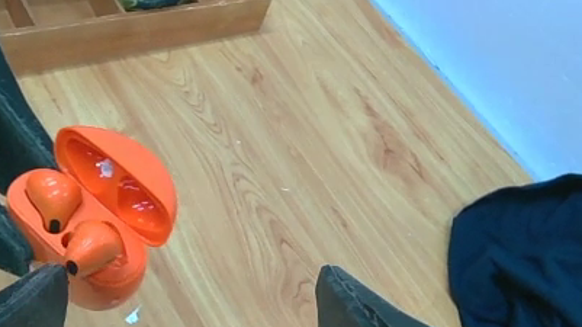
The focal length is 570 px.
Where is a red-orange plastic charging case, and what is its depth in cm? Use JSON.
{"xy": [126, 186], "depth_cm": 16.7}
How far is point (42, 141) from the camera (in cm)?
18.5
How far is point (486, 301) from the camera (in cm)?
48.0
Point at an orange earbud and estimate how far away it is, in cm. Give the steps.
Position in the image: (52, 191)
Edge pixels: (36, 207), (77, 185)
Apparent span = √((77 - 36)² + (207 - 185)²) = 47 px
Real span ≈ 1.3 cm
Distance = focal length · real span / apparent span = 570 · 1.3 / 47 = 15.8 cm
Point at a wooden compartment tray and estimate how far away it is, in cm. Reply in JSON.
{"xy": [52, 6], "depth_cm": 56.6}
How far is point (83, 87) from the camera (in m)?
0.528
